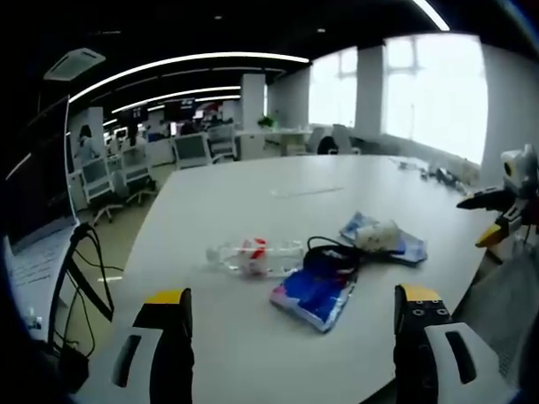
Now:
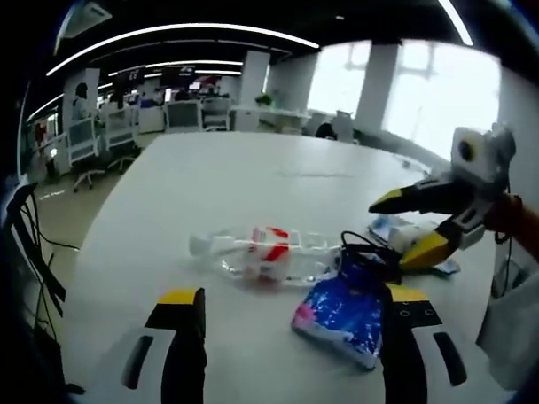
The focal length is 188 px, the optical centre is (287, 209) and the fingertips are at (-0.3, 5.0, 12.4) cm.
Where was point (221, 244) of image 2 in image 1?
[225, 253]
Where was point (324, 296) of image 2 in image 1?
[294, 282]
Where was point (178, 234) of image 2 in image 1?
[197, 248]
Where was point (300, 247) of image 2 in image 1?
[273, 250]
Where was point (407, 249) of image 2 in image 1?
[366, 245]
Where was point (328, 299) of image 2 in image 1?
[296, 285]
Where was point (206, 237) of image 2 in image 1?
[216, 249]
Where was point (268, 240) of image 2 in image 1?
[252, 247]
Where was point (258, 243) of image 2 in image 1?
[246, 249]
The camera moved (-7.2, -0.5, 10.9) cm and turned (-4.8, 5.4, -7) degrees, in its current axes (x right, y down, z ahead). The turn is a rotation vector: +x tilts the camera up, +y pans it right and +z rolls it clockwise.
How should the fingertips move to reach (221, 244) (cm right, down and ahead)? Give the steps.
Same point in image 1: (225, 253)
Lens distortion: too large to triangulate
Estimated depth ≈ 19.6 cm
Right of the camera ≈ -7.4 cm
Down from the camera ≈ 3.9 cm
From the fingertips = (right, down, depth) − fingertips = (-7.4, 3.9, 19.6) − (-0.3, 5.0, 12.4) = (-7.1, -1.1, 7.2) cm
Between the fingers? no
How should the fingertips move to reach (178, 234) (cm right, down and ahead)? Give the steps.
Same point in image 1: (197, 248)
Lens distortion: too large to triangulate
Estimated depth ≈ 24.5 cm
Right of the camera ≈ -16.3 cm
Down from the camera ≈ 3.7 cm
From the fingertips = (right, down, depth) − fingertips = (-16.3, 3.7, 24.5) − (-0.3, 5.0, 12.4) = (-16.0, -1.3, 12.1) cm
Between the fingers? no
